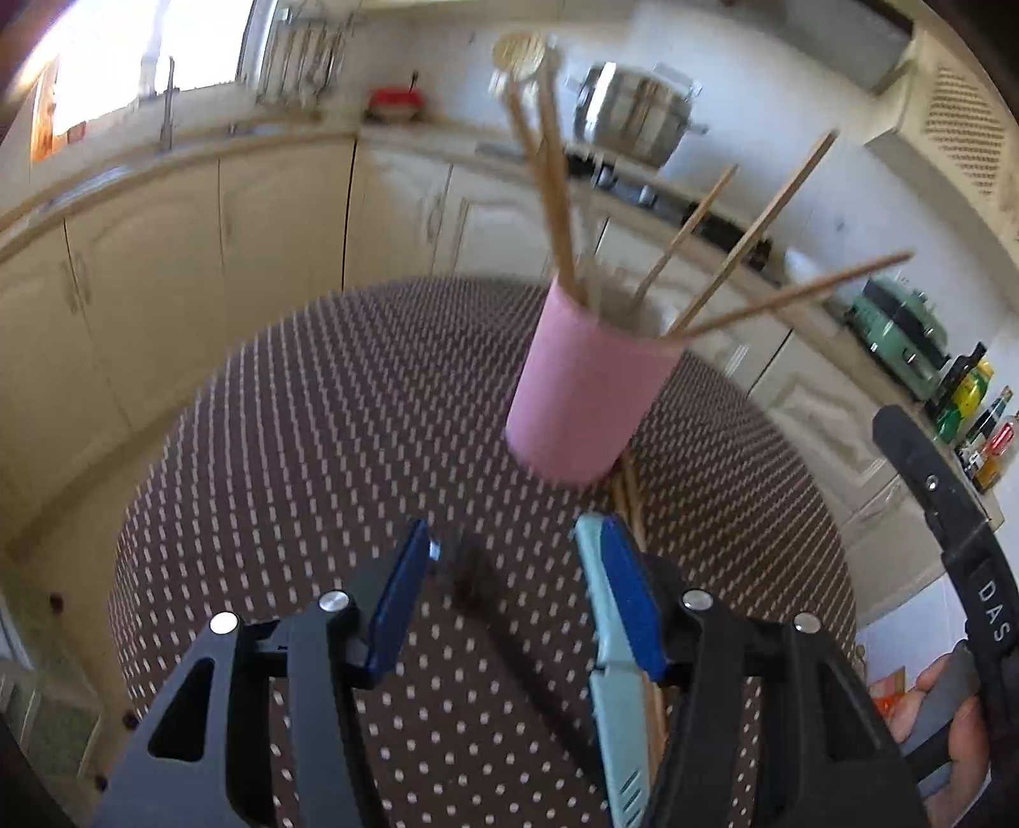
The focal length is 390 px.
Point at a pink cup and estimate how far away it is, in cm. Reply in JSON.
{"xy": [589, 383], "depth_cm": 19.7}
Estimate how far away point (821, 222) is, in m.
0.767
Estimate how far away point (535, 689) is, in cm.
16.3
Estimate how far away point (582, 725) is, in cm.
15.3
